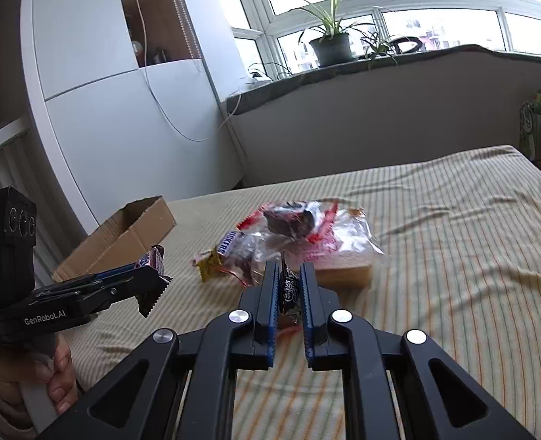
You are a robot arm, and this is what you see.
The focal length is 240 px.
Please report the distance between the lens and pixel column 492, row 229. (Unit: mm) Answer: The depth is 177 millimetres.
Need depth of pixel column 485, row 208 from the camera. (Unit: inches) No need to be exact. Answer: Its depth is about 8 inches.
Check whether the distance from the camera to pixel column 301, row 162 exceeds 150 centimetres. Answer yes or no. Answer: no
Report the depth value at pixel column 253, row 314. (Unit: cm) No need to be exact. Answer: Around 8 centimetres.
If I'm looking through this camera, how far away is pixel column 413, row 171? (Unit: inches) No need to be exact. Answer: The depth is 13 inches.
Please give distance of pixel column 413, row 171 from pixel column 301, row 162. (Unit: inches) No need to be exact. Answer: Roughly 22 inches.
